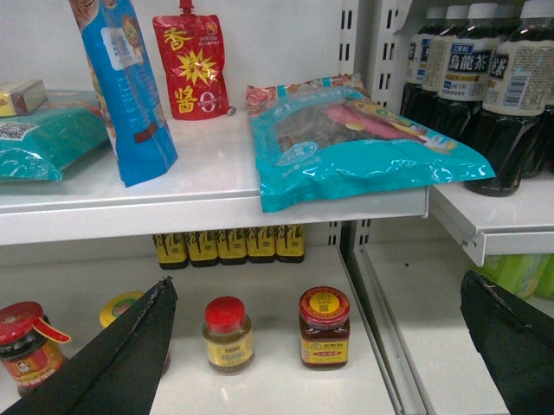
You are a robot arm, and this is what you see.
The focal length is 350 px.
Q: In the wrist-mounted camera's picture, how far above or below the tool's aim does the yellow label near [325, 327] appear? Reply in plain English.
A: Around 0.288 metres down, I think.
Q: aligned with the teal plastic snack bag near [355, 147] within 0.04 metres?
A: No.
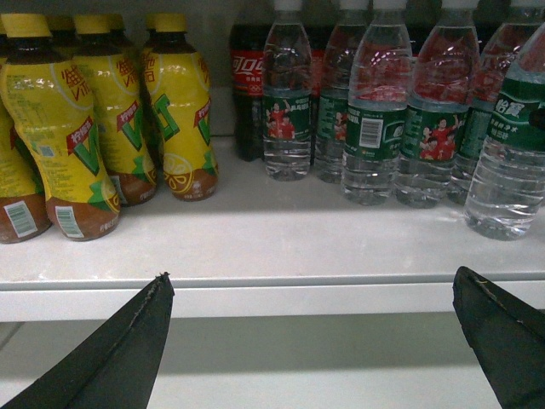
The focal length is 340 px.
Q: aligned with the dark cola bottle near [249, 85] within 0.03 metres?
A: No.
